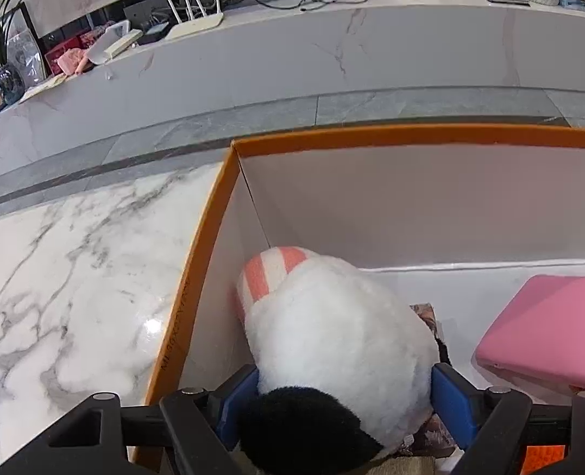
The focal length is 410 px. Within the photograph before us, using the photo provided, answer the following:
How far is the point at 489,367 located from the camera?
0.664 ft

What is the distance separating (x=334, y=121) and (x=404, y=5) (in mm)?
434

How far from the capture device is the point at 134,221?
38.5 centimetres

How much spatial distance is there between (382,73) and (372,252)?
1.149 metres

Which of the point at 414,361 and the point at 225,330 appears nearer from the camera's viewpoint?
the point at 414,361

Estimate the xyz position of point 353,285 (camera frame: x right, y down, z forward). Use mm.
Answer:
(22, 17, 146)

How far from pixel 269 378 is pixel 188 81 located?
137.0 cm

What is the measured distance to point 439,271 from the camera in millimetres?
264

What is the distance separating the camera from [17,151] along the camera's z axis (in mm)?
1538

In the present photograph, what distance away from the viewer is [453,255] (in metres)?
0.257

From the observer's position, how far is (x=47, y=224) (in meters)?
0.432

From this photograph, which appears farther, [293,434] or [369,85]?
[369,85]

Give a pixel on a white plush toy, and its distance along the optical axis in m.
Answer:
(335, 337), 0.127 m

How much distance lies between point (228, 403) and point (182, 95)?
4.638 feet

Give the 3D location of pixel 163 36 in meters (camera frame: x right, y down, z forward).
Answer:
(-0.478, -0.720, 1.274)

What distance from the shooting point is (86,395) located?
26.1cm

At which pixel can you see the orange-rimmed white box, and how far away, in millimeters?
[455,136], 191 millimeters

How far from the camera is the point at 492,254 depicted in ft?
0.824

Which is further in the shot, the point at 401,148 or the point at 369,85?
the point at 369,85

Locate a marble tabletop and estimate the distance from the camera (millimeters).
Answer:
[64, 272], 362 millimeters
